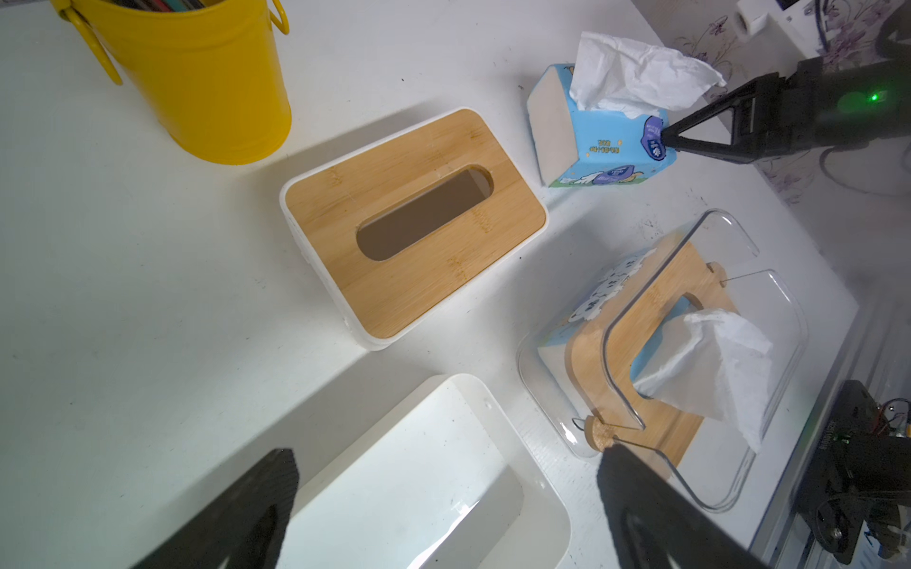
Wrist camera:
> so is the bucket at [197, 60] left of the tool tip or what
True or false?
true
> What translation, sideways and vertical only, points the jaws at the white container at [438, 492]? (Unit: mm)
left: 9, down: 151
> How far does the arm still need to advance before the fingertips are even with the bucket at [197, 60]? (Unit: mm) Just the number.
146
> How far must I push the gripper forward so the fingertips line up with the white container at [438, 492]? (Unit: mm) Just the number.
83
